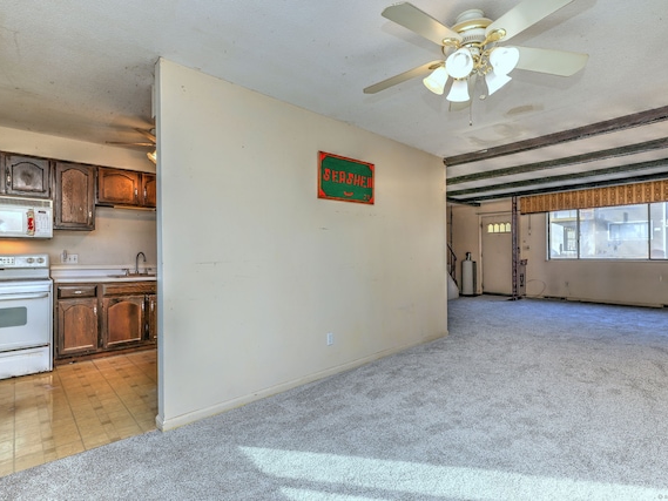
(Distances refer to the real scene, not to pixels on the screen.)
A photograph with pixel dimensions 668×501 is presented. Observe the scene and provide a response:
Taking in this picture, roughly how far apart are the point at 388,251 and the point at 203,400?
2.41 m

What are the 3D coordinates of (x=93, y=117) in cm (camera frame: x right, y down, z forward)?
(-231, -128, 345)

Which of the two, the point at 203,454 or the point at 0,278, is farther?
the point at 0,278

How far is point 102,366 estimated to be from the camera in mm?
3813

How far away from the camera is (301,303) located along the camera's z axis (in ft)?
10.6

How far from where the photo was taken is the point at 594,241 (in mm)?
7694

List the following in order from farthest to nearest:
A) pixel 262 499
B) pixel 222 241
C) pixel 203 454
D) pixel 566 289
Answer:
1. pixel 566 289
2. pixel 222 241
3. pixel 203 454
4. pixel 262 499

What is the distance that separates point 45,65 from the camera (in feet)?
8.19

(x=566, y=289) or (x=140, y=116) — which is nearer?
(x=140, y=116)

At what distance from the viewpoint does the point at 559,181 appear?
21.4 feet

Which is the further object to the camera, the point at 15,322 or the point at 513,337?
the point at 513,337

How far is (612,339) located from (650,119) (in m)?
2.77

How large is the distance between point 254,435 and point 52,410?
1724 mm

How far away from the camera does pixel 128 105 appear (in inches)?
124

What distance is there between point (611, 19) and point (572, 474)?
256 centimetres

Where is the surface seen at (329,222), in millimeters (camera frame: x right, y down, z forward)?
(-42, -278, 3466)

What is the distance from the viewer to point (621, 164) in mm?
5434

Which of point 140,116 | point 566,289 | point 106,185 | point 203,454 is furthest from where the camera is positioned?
point 566,289

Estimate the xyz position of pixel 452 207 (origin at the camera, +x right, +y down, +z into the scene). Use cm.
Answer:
(334, -122, 978)

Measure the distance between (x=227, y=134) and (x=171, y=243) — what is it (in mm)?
944

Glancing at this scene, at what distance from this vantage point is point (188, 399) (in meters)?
2.53

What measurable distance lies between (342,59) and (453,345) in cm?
350

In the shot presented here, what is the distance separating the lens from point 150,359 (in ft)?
13.3
